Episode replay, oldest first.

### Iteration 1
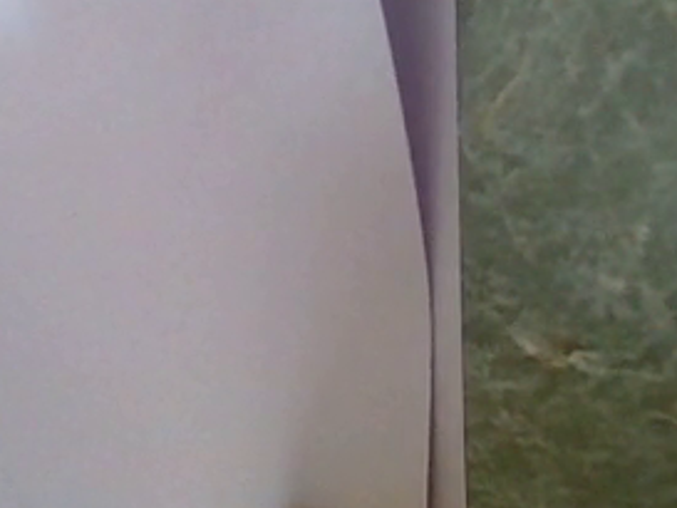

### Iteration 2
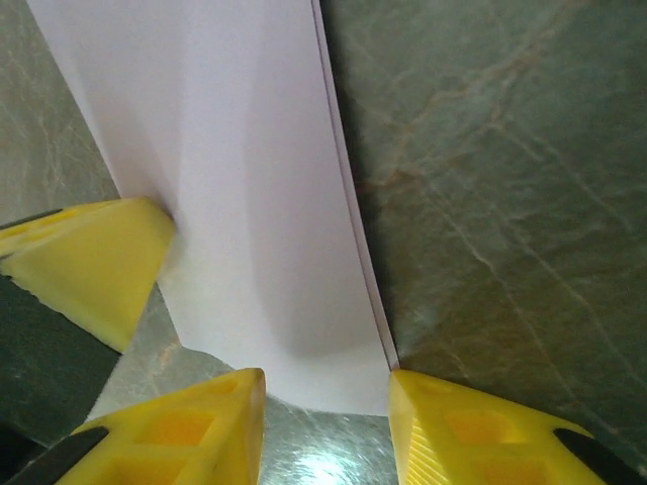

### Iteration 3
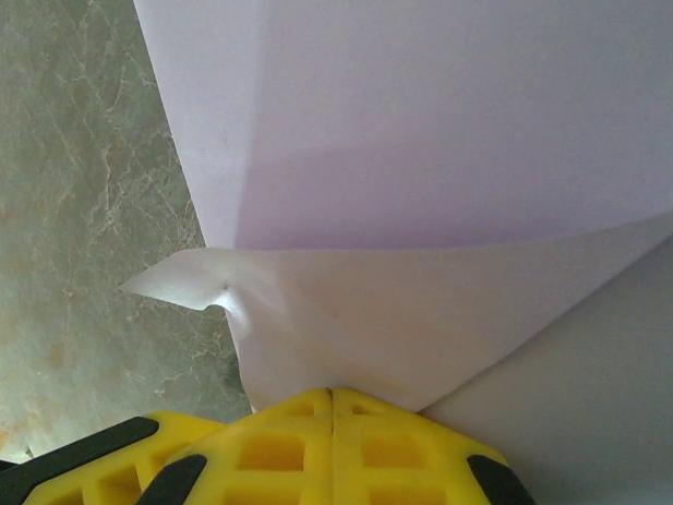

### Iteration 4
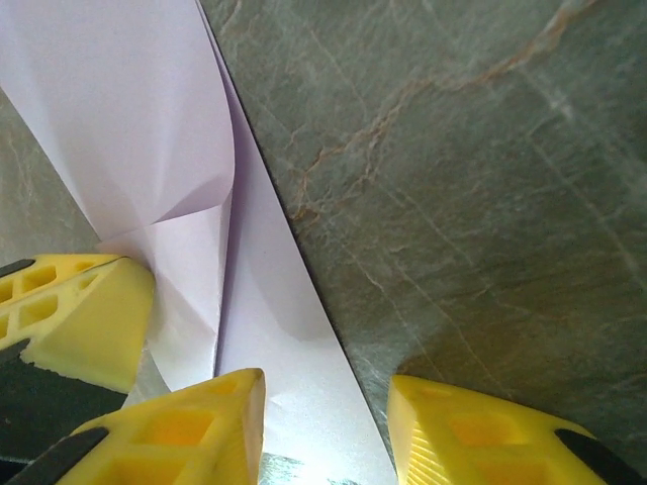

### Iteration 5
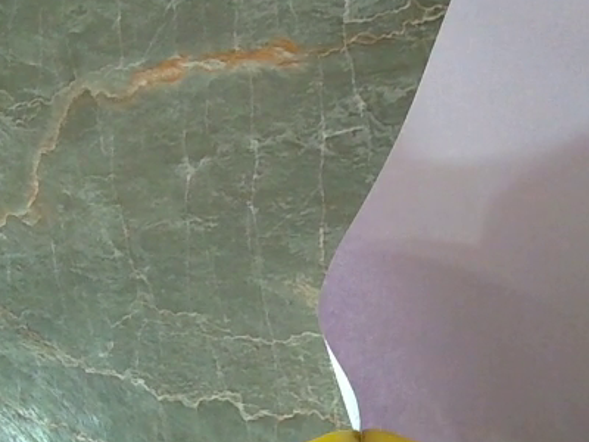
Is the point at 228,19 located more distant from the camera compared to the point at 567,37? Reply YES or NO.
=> YES
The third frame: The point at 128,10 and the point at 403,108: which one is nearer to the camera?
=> The point at 403,108
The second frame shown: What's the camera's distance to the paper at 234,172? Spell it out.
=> Ninety-four millimetres
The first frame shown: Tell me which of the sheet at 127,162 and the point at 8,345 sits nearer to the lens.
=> The sheet at 127,162
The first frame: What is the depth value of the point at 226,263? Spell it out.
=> Eighty-six millimetres
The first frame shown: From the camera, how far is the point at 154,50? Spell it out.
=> Eighty-five millimetres
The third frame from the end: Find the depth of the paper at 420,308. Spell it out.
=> Seventy-two millimetres
